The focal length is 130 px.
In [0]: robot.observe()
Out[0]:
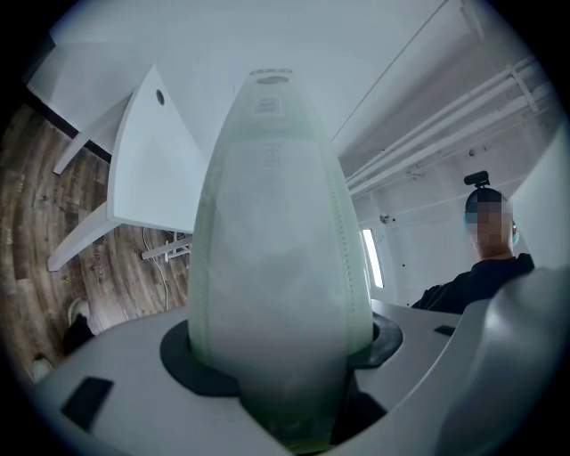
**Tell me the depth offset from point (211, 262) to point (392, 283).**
221.7 centimeters

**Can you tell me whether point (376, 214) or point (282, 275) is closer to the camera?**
point (282, 275)

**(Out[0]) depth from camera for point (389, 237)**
232.2 centimeters

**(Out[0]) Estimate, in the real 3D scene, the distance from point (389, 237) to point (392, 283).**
100.4 centimeters

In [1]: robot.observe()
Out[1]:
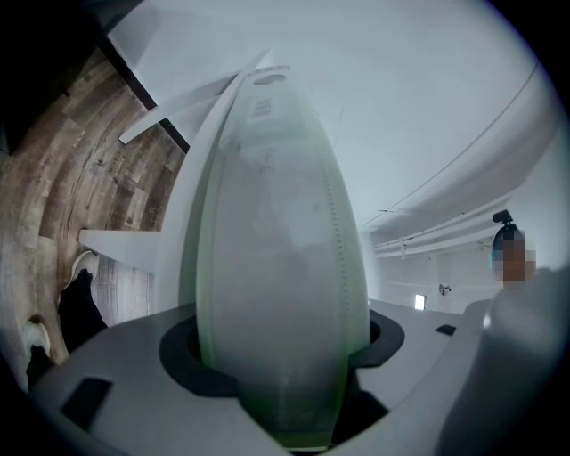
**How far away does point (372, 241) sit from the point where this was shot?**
250.5 centimeters

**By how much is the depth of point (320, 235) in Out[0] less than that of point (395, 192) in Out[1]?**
108.2 centimeters

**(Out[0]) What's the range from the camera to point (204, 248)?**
6.9 centimeters

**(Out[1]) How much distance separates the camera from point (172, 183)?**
75.5 centimeters

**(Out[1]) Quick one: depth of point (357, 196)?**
132.3 centimeters

